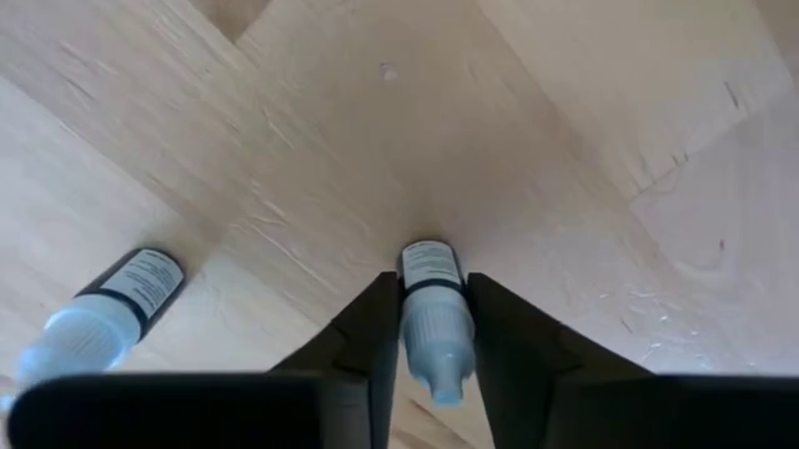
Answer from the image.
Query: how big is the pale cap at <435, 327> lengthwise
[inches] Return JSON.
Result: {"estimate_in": 1.0}
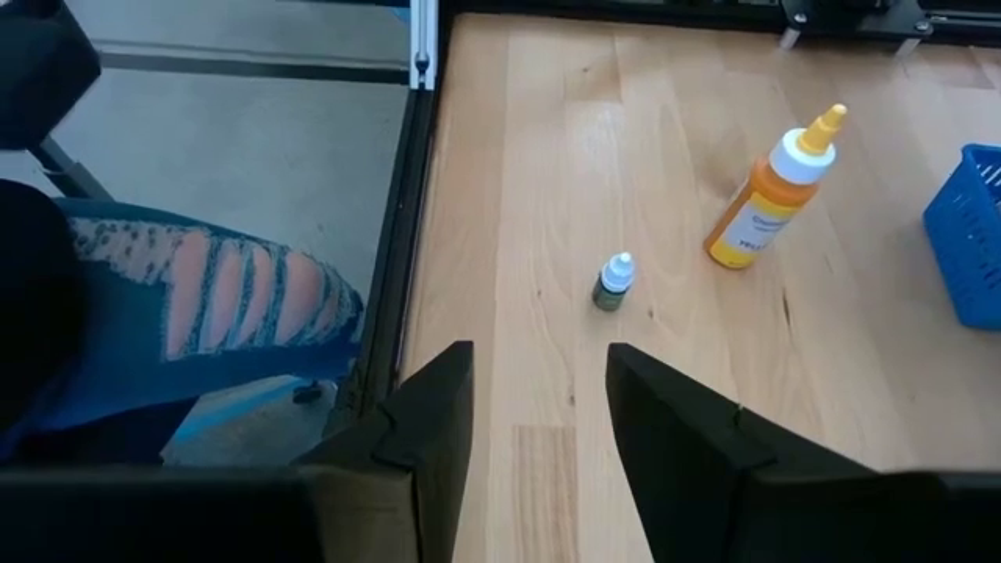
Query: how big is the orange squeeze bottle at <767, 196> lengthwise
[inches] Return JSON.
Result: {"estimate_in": 4.5}
